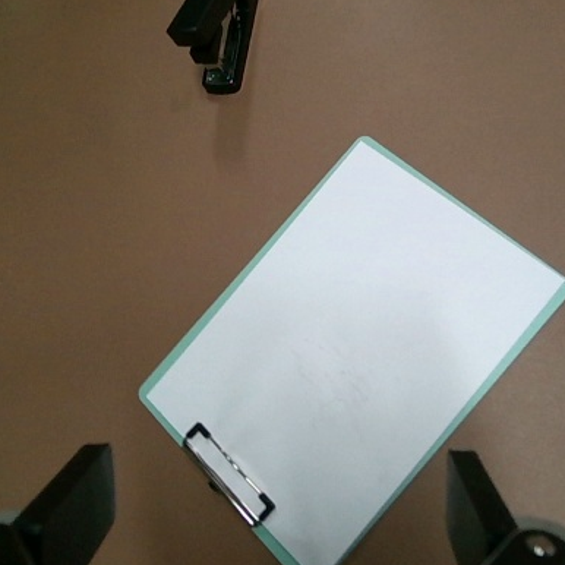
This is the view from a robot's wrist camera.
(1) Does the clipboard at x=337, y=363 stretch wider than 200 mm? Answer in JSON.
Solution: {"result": true}
